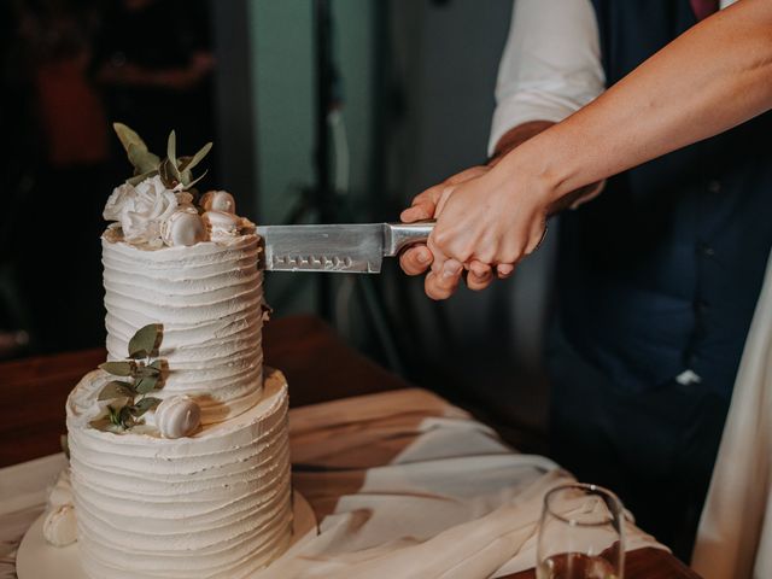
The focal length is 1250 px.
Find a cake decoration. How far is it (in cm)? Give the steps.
Location: (135, 384)
Opposite edges: (110, 431), (159, 323)
Size in pixels = sqrt((159 - 110)^2 + (431 - 323)^2) = 119 px
Real size ≈ 10.8 cm
Depth = focal length * real size / size in pixels = 1250 * 10.8 / 119 = 113.4 cm
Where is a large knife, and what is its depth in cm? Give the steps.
Location: (338, 245)
Opposite edges: (265, 251), (427, 238)
Size in pixels = sqrt((427 - 265)^2 + (251 - 238)^2) = 163 px
Real size ≈ 16.1 cm
Depth = focal length * real size / size in pixels = 1250 * 16.1 / 163 = 123.5 cm
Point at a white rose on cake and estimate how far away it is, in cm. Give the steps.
Location: (142, 210)
Opposite edges: (107, 220), (185, 193)
Size in pixels = sqrt((185 - 107)^2 + (220 - 193)^2) = 83 px
Real size ≈ 7.4 cm
Depth = focal length * real size / size in pixels = 1250 * 7.4 / 83 = 111.4 cm
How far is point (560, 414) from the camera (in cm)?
183.7
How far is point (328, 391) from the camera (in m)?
1.60
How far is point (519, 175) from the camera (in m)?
1.23
